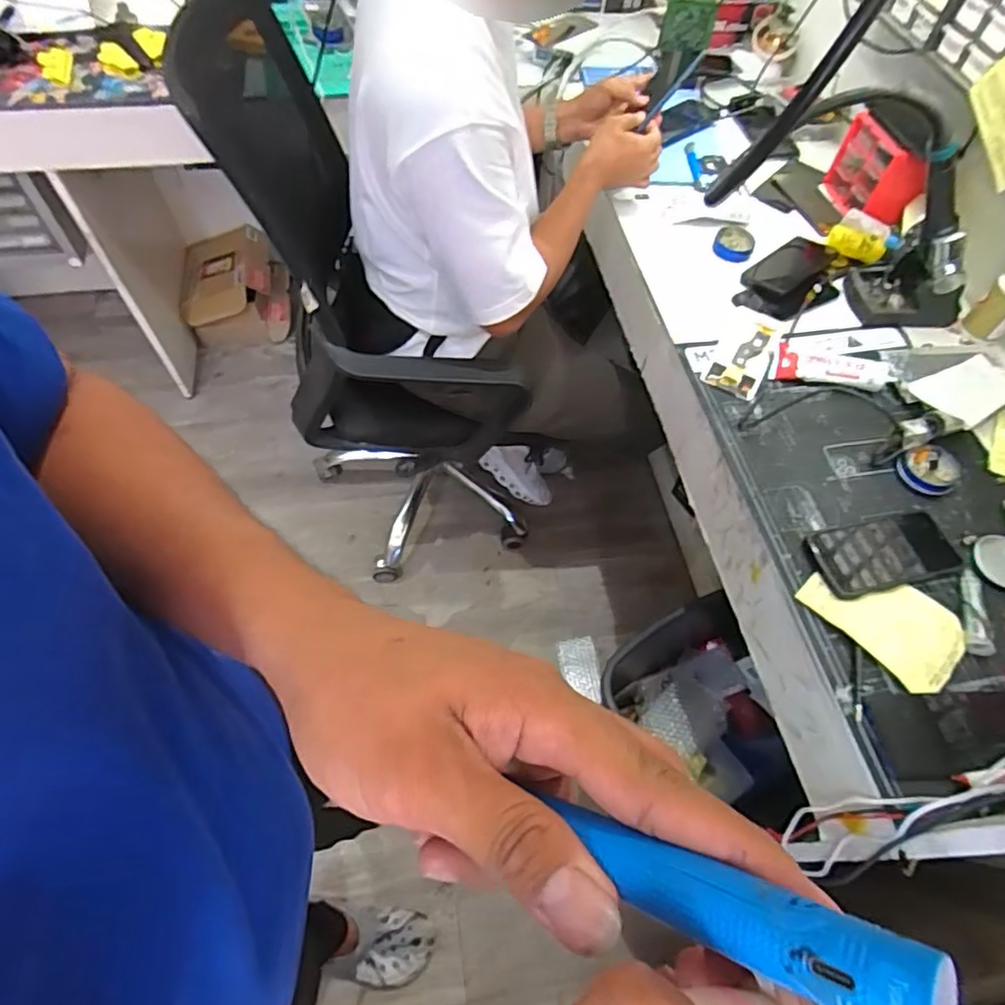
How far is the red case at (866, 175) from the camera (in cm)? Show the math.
Edge pixels: (845, 133), (922, 193)
Physical size ~ 15.7 cm
Size in the image = sqrt((922 - 845)**2 + (193 - 133)**2) = 98 px
Focal length ~ 610 px
Distance from the camera = focal length * physical size / size in the image = 610 * 15.7 / 98 = 97.7 cm
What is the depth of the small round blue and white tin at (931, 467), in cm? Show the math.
Edge pixels: (895, 471), (960, 471)
Physical size ~ 7.8 cm
Size in the image = 960 - 895 = 65 px
Distance from the camera = focal length * physical size / size in the image = 610 * 7.8 / 65 = 73.2 cm
